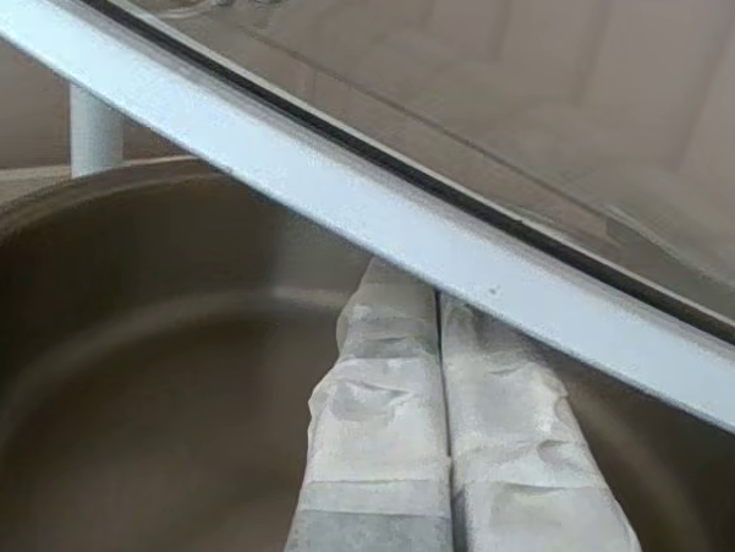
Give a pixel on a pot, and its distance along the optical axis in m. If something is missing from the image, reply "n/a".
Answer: 71,342, 0.354 m
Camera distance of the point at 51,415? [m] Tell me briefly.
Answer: 0.332 m or so.
